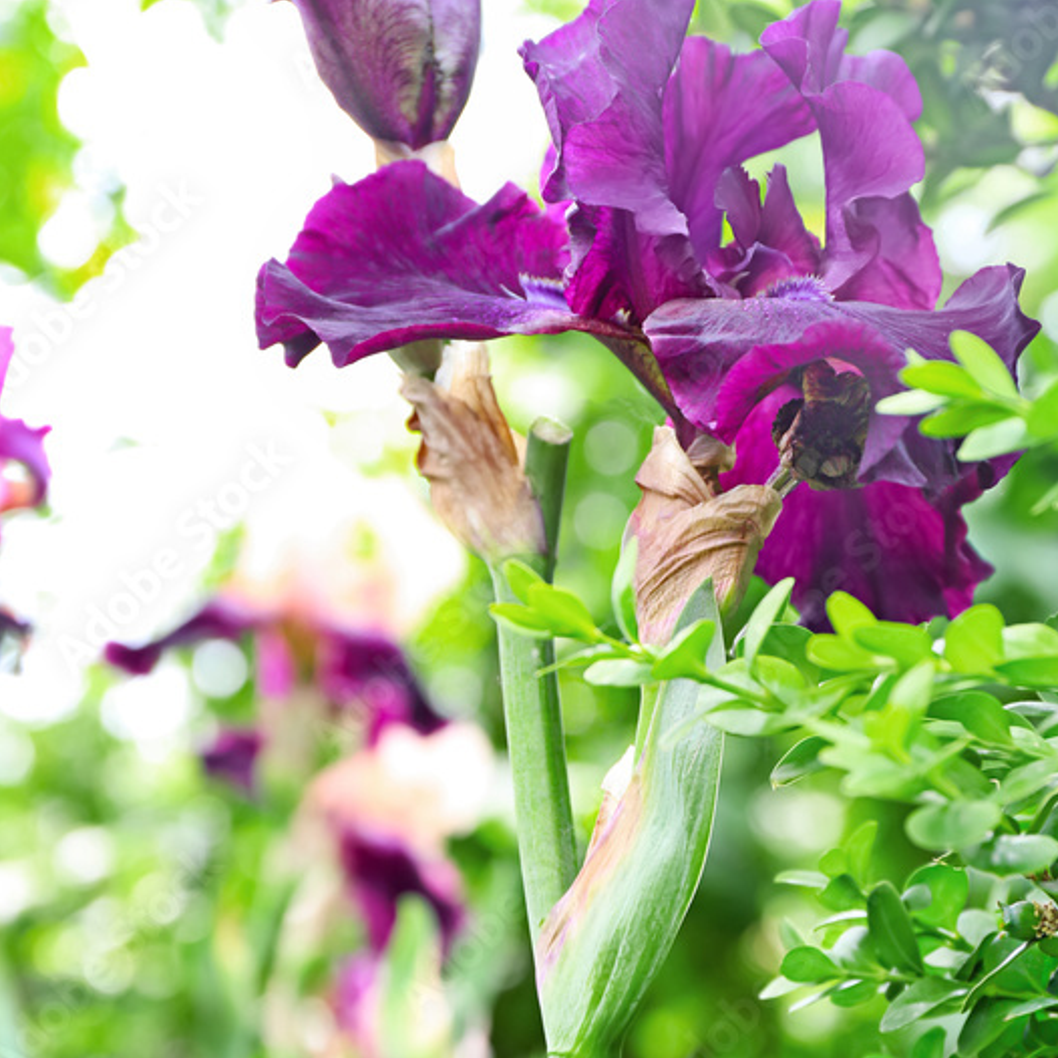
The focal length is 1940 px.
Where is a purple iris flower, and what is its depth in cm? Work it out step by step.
Position in the image: (704, 272)
Edges: (385, 169), (1006, 465)
Apparent span = √((1006 − 385)² + (465 − 169)²) = 688 px
Physical span ≈ 11.0 cm
Depth = focal length × physical span / apparent span = 1940 × 11.0 / 688 = 31.0 cm
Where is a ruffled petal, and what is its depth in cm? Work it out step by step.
Position in the image: (413, 268)
Edges: (256, 292), (566, 248)
Apparent span = √((566 − 256)² + (292 − 248)²) = 313 px
Physical span ≈ 5.0 cm
Depth = focal length × physical span / apparent span = 1940 × 5.0 / 313 = 31.0 cm
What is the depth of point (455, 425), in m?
0.322
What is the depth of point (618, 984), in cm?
29.3
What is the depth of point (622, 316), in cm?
31.7
